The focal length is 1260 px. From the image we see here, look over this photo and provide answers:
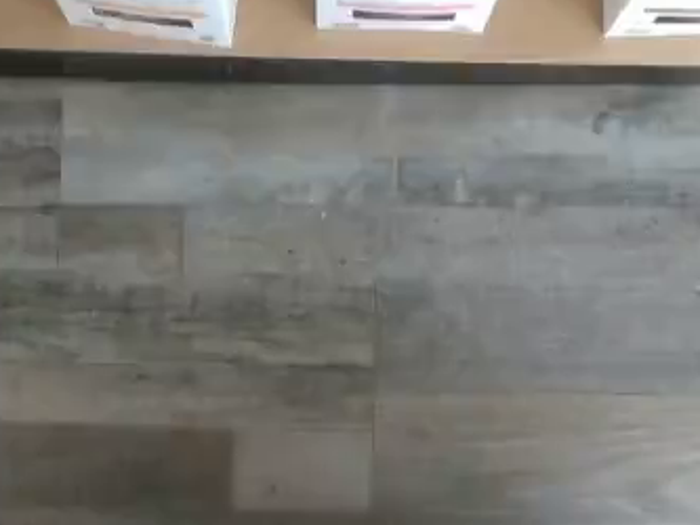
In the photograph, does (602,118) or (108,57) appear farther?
(602,118)

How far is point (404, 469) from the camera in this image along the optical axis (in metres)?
0.95

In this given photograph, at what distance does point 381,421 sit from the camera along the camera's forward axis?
3.147 ft

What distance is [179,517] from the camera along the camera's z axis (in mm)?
944

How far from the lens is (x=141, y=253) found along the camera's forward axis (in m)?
0.97

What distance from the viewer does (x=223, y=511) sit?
3.101 feet

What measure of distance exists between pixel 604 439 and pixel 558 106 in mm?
257

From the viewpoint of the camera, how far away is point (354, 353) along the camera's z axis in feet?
3.17

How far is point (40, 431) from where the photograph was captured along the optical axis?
95.2 centimetres

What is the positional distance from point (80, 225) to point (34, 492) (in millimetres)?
209

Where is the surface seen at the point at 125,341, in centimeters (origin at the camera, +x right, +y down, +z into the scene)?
(-17.3, 6.0, 96.4)

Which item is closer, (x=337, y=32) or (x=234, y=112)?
(x=337, y=32)

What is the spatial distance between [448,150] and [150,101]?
0.770 feet

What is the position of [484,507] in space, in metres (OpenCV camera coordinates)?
(0.102, 0.184, 0.951)

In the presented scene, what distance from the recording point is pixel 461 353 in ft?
3.18

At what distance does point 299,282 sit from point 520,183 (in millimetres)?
184

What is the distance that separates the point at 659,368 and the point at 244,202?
0.34 meters

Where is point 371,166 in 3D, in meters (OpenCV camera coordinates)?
(0.016, -0.073, 0.990)

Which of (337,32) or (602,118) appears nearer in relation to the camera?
(337,32)

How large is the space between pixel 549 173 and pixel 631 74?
91 millimetres

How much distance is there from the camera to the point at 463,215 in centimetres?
98.6
